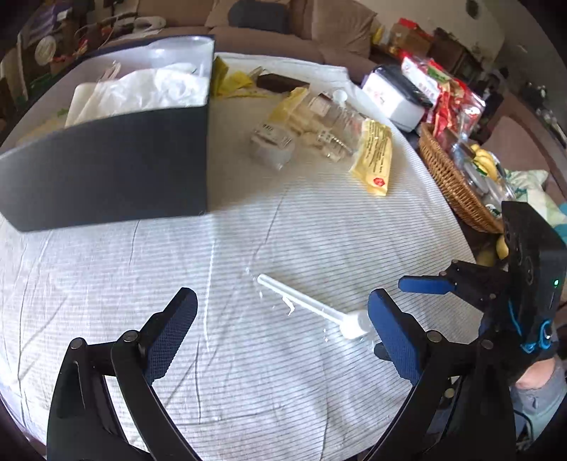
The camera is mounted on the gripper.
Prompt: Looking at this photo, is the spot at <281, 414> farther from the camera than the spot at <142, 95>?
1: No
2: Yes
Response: 1

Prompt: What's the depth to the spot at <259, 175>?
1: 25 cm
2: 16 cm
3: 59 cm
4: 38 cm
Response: 1

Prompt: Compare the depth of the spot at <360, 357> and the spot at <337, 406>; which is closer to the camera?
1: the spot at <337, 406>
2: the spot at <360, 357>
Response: 1

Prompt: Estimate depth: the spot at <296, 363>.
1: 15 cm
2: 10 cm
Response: 1

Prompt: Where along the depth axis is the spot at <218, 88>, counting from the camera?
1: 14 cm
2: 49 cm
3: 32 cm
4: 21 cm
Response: 3

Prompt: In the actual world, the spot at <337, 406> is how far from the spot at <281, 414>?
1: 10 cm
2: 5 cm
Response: 2

